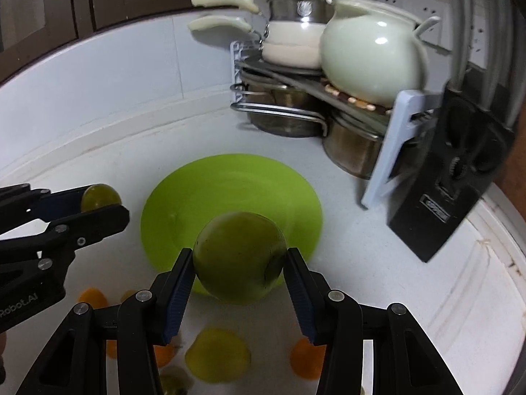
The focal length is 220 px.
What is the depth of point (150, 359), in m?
0.04
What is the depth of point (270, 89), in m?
0.35
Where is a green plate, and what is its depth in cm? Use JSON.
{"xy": [213, 186], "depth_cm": 31.3}
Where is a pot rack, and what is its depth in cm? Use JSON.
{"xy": [422, 104], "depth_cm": 16.9}
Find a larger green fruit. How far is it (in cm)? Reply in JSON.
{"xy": [241, 250], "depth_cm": 9.2}
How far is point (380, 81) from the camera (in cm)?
18.6
